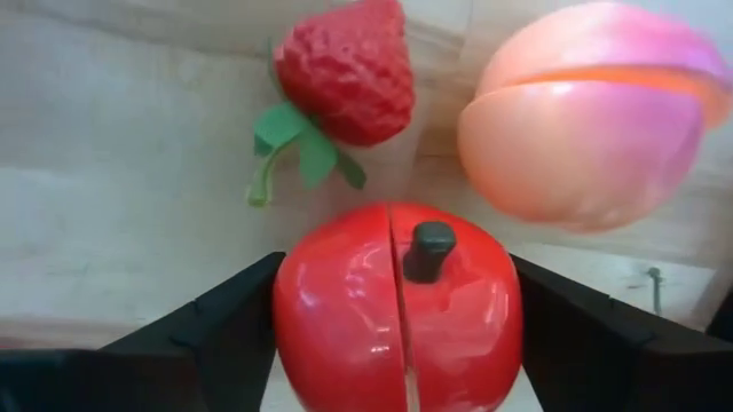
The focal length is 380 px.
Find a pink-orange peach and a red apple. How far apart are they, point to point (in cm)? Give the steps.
Pink-orange peach: pixel (590, 109), depth ≈ 7.0 cm
Red apple: pixel (399, 303), depth ≈ 7.5 cm
Gap in the image plane ≈ 5.2 cm
Depth gap = 7.5 - 7.0 = 0.5 cm
Straight-line distance = √(gap in the image plane² + depth gap²) = √(5.2² + 0.5²) = 5.2 cm
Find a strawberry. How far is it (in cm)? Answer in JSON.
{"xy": [343, 69], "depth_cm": 7.1}
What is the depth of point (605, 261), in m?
0.137
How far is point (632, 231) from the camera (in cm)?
13.5
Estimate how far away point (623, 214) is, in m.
0.080
